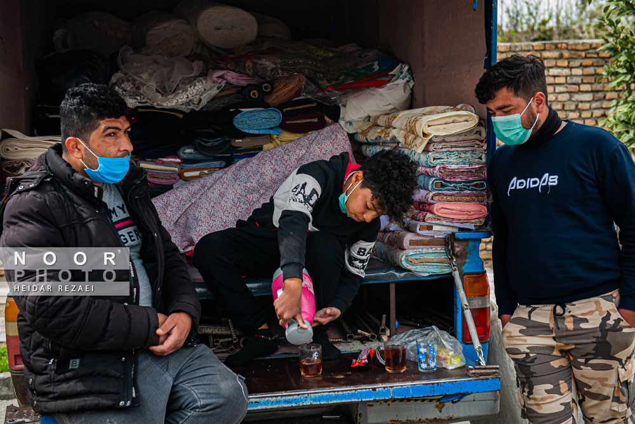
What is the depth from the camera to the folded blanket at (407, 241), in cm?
318.8
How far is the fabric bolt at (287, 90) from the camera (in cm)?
413.3
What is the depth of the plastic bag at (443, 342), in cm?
287.9
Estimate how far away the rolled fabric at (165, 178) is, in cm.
403.1
